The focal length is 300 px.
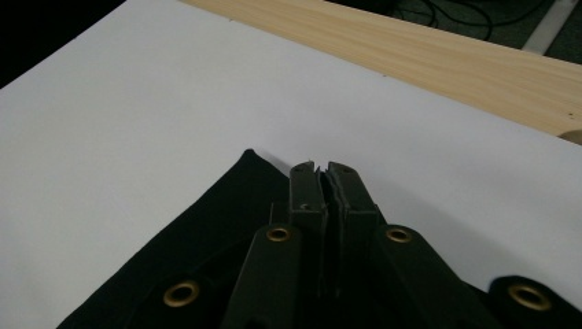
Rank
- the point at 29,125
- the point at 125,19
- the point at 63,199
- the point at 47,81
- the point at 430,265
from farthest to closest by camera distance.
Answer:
the point at 125,19, the point at 47,81, the point at 29,125, the point at 63,199, the point at 430,265

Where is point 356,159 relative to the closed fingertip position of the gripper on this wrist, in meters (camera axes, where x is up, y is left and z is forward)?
(0.012, -0.038, 0.097)

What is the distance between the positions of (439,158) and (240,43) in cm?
22.8

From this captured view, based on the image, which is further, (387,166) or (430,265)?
(387,166)

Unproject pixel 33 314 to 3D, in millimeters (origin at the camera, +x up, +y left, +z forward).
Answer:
(-100, 172, 199)

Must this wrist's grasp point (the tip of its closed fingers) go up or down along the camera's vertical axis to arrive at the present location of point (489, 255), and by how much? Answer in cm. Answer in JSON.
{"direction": "down", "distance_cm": 4.1}

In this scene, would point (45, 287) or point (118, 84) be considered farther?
point (118, 84)

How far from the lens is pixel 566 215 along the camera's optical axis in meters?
0.163

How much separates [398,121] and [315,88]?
7.7 cm

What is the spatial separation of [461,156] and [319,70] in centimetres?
13.8

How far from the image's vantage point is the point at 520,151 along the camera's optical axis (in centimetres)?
18.7

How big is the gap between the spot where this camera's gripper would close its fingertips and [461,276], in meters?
0.108

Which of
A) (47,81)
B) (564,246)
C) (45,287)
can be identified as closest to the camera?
(564,246)

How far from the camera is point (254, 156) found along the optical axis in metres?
0.227

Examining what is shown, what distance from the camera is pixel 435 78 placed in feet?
0.862

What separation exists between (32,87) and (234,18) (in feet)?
0.865

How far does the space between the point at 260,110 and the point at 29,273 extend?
0.699 ft

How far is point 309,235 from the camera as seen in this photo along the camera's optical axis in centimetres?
8.4

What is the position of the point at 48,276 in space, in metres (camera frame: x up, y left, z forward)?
(-0.080, 0.175, 0.214)

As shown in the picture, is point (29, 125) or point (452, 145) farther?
point (29, 125)

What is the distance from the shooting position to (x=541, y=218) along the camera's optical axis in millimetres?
164

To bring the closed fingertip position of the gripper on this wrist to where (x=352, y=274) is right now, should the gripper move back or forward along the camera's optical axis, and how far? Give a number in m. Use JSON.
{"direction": "back", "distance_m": 0.031}

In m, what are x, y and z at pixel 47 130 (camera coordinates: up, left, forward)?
(0.037, 0.254, 0.309)

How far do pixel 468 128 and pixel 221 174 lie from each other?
0.180m

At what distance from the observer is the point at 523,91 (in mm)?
236

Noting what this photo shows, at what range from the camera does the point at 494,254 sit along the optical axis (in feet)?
0.525

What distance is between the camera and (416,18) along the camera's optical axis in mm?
1320
